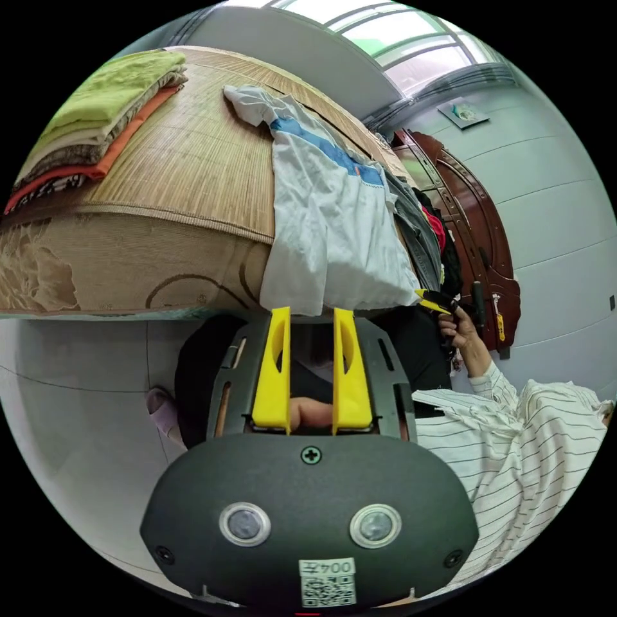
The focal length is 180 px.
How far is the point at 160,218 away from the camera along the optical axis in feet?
0.45

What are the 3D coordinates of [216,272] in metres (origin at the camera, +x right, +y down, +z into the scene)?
(-0.140, -0.059, 0.240)

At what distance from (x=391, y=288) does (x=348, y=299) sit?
0.14 metres

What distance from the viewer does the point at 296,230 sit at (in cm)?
24.5

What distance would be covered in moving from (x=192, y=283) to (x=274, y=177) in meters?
0.23

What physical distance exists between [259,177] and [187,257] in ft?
0.58

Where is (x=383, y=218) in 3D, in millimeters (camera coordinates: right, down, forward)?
(232, -304, 511)

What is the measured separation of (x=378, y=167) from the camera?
0.62m

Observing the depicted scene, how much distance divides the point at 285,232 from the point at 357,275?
174mm

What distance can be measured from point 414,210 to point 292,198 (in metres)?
0.65

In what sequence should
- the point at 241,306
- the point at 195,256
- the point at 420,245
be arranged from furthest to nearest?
the point at 420,245 > the point at 241,306 > the point at 195,256

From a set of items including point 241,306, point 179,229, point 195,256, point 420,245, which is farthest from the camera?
point 420,245

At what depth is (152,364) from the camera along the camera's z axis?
0.52m

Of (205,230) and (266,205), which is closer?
(205,230)

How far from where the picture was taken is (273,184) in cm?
25.9

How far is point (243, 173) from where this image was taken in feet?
0.73

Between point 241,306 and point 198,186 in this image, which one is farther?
point 241,306

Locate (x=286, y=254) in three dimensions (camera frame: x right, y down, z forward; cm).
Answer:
(-3.5, -8.2, 24.6)

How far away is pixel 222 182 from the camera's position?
0.641 ft

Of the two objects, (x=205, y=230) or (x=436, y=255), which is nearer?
(x=205, y=230)

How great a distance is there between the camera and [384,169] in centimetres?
66.1

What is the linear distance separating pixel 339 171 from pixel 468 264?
128.1 cm

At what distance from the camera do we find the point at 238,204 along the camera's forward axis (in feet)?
0.68
